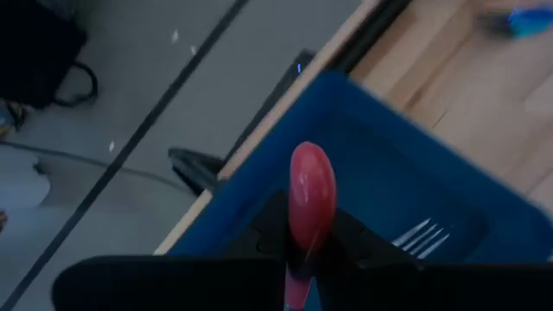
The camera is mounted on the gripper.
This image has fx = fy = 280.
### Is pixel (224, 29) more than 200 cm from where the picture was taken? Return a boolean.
false

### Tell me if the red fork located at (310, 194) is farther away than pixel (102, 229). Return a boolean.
false

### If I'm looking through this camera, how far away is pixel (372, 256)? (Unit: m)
Pixel (372, 256) sits about 0.060 m away.

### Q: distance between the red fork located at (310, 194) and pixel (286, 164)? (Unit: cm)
21.2 cm or so.

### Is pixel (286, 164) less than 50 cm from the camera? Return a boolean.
true

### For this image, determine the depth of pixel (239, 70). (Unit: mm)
1340 mm or so.

